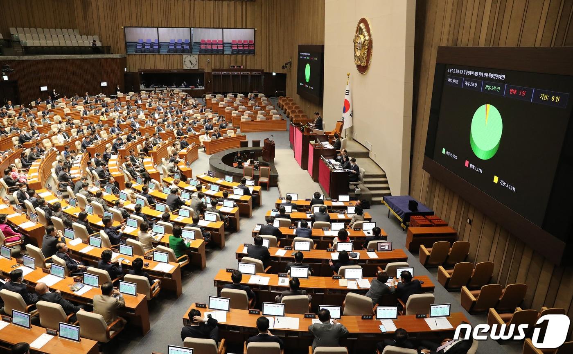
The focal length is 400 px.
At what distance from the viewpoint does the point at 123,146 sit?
1681 cm

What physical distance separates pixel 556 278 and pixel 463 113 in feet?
12.5

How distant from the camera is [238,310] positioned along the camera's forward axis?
6.14 meters

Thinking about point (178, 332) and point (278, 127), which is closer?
point (178, 332)

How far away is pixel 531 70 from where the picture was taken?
6762 mm

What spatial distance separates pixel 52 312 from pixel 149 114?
64.3 feet

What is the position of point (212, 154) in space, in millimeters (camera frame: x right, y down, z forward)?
(-3441, -1068, 18797)

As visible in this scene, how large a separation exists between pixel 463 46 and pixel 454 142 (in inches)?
84.4

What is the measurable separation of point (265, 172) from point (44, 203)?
22.5ft

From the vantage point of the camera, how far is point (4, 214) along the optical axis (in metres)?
8.84

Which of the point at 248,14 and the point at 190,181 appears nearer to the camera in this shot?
the point at 190,181

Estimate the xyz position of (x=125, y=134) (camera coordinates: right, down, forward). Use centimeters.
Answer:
(-747, -196, 1877)

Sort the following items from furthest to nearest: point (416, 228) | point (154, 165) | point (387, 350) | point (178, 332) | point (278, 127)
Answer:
point (278, 127), point (154, 165), point (416, 228), point (178, 332), point (387, 350)

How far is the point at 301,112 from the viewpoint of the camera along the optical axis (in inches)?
1044

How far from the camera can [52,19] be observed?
29859 mm

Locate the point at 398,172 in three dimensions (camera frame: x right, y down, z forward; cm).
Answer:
(339, -15, 1219)

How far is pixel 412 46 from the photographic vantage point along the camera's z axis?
11.4 metres

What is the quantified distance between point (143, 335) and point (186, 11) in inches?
1190

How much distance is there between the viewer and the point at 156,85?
3350cm

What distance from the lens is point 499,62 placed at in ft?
24.9

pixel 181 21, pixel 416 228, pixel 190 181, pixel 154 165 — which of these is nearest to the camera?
pixel 416 228

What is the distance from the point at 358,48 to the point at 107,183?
1018 cm

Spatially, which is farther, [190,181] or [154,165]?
[154,165]
